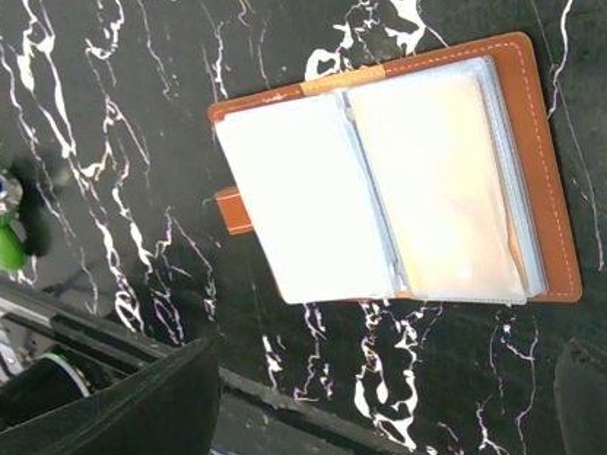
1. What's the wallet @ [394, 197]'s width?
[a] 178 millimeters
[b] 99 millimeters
b
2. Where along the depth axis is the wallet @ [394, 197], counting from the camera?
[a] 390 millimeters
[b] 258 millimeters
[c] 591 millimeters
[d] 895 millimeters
b
